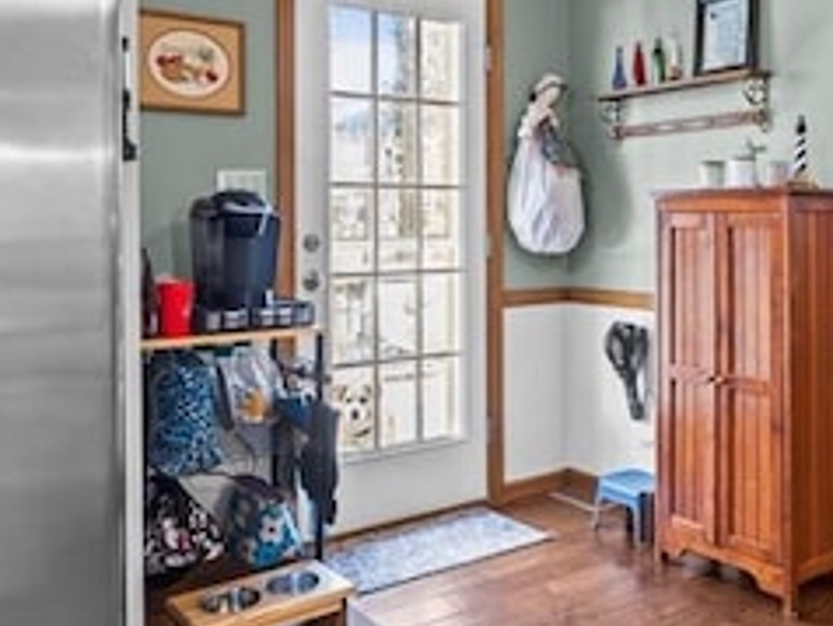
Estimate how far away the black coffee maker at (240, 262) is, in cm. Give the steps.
Edges: (233, 189), (234, 318)
Physical size ≈ 36.7 cm
Size in the image = √((234 − 233)² + (318 − 189)²) = 129 px
Focal length ≈ 920 px
Depth = focal length × physical size / size in the image = 920 × 36.7 / 129 = 261.7 cm
